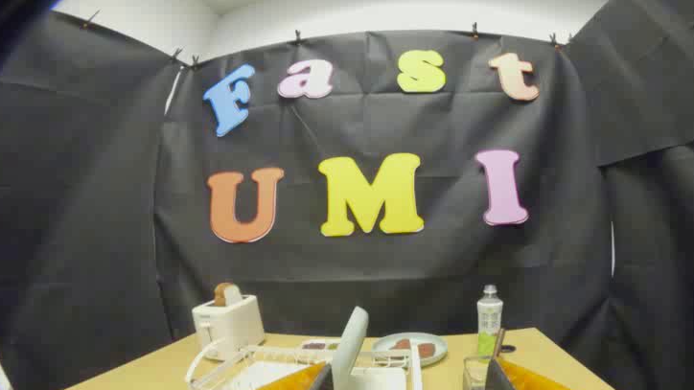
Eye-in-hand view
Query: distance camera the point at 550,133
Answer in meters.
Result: It's roughly 0.959 m from the lens.
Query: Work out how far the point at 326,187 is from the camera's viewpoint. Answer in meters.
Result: 1.063 m.
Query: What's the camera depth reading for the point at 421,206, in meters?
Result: About 1.000 m.
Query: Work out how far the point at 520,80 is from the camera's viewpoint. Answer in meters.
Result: I'd estimate 1.038 m.
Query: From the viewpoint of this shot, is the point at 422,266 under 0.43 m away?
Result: No.
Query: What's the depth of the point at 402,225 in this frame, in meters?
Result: About 0.997 m from the camera.
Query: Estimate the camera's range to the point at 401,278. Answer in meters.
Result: Roughly 0.952 m.
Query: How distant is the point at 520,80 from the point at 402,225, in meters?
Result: Approximately 0.843 m.
